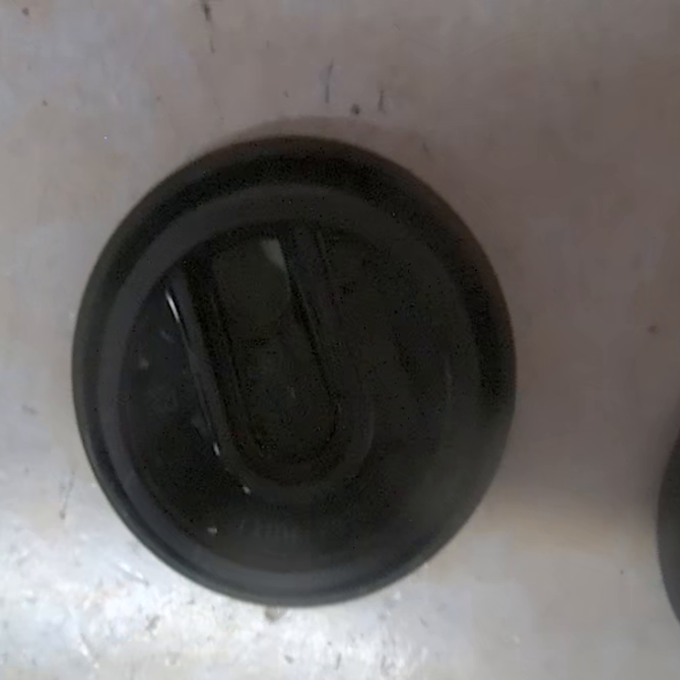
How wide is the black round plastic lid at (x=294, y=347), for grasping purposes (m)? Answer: 0.086m.
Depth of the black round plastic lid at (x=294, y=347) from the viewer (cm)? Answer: 13.1cm.
